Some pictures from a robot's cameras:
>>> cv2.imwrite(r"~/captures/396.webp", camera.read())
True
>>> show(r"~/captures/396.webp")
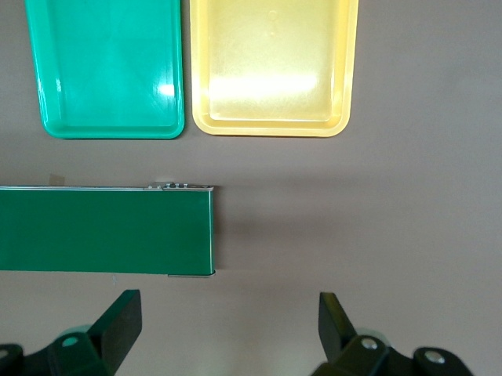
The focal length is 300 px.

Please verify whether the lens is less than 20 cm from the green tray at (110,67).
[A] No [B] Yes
[A] No

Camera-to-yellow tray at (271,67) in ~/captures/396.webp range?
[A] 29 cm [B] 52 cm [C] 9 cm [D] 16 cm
[B] 52 cm

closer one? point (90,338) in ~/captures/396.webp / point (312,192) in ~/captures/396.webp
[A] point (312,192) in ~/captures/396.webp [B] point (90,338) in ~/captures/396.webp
[B] point (90,338) in ~/captures/396.webp

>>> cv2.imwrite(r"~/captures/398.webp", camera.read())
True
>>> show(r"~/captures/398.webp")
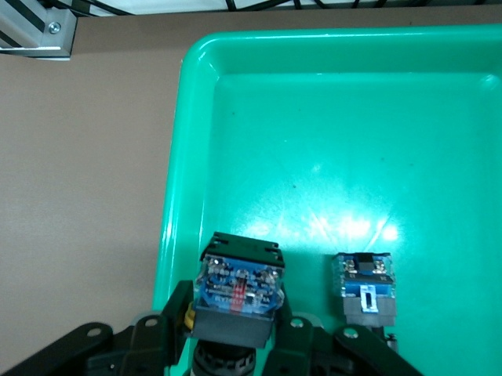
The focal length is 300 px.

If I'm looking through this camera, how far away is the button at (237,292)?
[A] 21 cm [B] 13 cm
[B] 13 cm

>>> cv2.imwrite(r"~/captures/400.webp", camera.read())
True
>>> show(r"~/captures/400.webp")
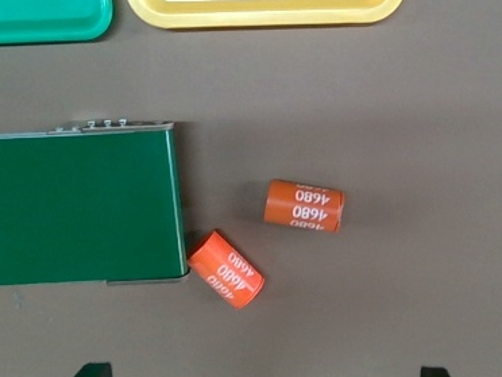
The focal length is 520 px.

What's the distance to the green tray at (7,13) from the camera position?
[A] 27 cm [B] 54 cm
[B] 54 cm

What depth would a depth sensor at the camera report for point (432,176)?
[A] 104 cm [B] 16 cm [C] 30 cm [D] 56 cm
[D] 56 cm

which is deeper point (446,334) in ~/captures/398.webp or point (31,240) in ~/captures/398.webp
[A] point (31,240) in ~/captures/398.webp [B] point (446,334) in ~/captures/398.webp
[A] point (31,240) in ~/captures/398.webp

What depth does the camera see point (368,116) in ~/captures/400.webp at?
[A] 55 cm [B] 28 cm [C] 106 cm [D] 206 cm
[A] 55 cm

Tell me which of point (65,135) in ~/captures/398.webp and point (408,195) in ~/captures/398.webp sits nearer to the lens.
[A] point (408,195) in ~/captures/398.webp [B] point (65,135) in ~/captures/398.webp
[A] point (408,195) in ~/captures/398.webp

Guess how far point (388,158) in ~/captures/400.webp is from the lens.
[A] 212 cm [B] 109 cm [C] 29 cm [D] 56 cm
[D] 56 cm

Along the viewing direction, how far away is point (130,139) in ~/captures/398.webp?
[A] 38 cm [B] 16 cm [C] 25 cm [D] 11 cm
[C] 25 cm

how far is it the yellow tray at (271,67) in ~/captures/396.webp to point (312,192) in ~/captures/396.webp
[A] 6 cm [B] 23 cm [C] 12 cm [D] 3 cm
[B] 23 cm

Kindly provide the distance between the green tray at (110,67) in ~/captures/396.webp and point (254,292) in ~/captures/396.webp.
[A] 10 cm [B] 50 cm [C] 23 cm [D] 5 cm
[B] 50 cm

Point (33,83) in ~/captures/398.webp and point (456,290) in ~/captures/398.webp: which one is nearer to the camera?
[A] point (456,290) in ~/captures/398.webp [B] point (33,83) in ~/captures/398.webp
[A] point (456,290) in ~/captures/398.webp

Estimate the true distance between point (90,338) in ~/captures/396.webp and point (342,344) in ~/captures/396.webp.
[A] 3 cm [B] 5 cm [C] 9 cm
[C] 9 cm

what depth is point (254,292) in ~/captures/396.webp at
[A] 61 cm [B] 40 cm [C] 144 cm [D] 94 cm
[A] 61 cm

